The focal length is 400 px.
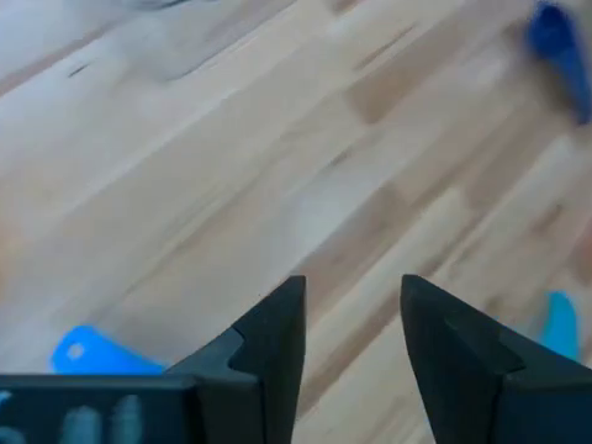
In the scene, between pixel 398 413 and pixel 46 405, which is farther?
pixel 398 413

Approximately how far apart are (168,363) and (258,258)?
0.318 ft

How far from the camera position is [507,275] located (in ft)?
1.18

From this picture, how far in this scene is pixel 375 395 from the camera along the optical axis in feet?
1.04

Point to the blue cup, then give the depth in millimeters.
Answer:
(98,352), 270 millimeters

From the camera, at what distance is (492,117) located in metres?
0.38

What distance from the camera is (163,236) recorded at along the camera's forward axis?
29.5 cm

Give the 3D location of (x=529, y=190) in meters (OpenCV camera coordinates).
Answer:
(0.231, -0.031, 0.378)

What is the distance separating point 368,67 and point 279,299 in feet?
1.02

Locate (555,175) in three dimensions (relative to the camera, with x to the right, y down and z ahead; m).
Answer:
(0.265, -0.047, 0.388)

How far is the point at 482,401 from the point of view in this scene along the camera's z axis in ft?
0.20

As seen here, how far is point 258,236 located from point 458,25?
0.28m

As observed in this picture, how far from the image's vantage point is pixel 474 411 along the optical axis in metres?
0.07

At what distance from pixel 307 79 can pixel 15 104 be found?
0.21 metres

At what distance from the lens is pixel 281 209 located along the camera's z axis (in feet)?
1.04

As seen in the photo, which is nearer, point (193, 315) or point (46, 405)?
point (46, 405)

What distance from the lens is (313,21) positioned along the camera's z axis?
0.34 meters

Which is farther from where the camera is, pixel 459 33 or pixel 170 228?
pixel 459 33
